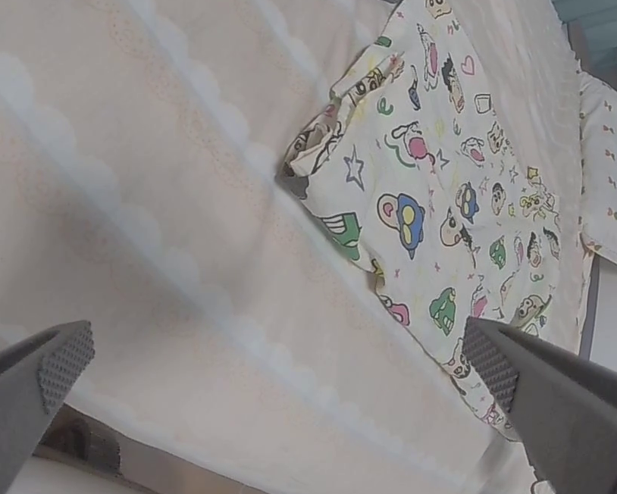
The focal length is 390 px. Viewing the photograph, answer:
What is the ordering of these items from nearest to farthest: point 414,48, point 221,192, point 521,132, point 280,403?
point 221,192 < point 280,403 < point 414,48 < point 521,132

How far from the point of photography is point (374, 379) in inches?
12.15

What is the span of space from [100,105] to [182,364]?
133 mm

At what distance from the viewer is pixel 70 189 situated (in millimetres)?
151

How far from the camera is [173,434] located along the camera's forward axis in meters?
0.203

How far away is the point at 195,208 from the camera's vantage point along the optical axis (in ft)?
0.635

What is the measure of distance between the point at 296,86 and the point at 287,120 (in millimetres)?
25

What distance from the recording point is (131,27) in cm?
15.7

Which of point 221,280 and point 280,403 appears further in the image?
point 280,403

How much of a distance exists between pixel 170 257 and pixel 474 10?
1.714 ft

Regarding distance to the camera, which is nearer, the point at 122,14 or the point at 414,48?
the point at 122,14

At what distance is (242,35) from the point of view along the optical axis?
203 mm

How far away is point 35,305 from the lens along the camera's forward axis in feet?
0.482

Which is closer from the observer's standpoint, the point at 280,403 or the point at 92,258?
the point at 92,258

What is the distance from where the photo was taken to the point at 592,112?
41.47 inches

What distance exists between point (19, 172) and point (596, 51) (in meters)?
2.108

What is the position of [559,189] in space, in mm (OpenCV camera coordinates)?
(541, -95, 771)

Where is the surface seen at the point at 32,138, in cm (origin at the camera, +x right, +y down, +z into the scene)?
(-11.5, -3.9, 13.6)

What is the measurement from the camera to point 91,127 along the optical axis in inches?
6.00

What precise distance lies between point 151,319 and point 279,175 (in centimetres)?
10.7

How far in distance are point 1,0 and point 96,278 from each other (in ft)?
0.428

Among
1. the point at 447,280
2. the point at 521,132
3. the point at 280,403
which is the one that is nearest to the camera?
the point at 280,403

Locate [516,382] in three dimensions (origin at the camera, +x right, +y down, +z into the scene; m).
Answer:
(0.046, 0.032, 0.084)
